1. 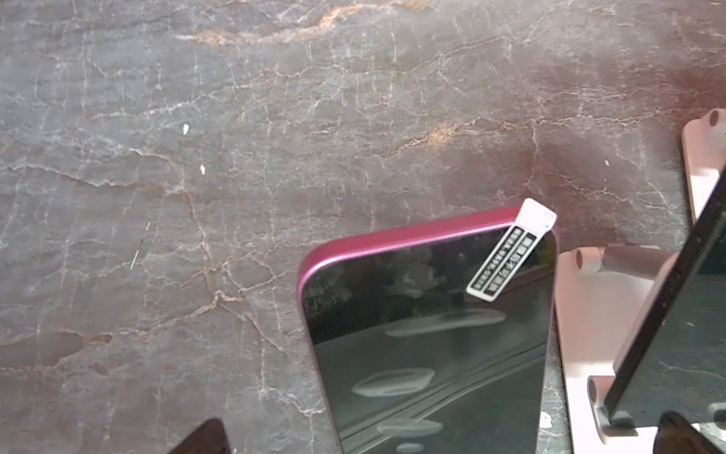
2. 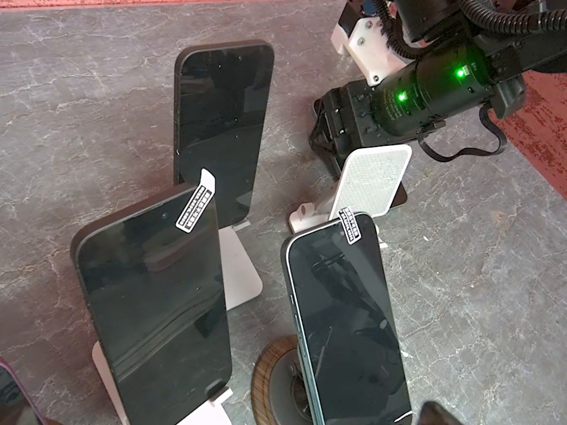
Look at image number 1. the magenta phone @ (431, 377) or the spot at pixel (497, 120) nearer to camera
The magenta phone @ (431, 377) is the nearer one.
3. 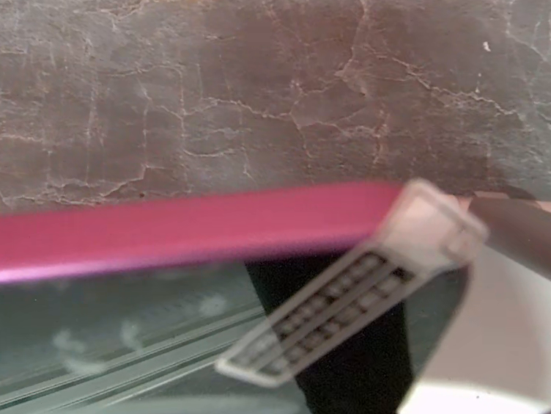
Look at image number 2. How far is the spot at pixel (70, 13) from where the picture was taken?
456 mm.
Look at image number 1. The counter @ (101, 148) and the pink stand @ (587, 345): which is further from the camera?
The counter, I'd say.
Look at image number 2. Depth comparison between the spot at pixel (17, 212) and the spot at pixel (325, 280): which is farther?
That's the spot at pixel (17, 212).
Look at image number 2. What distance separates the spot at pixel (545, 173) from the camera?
The camera is 676 mm from the spot at pixel (545, 173).
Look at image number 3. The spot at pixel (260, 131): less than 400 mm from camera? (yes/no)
yes
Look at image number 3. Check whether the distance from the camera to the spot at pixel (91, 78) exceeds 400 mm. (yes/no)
no
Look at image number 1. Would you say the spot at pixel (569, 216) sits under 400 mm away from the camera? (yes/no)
yes
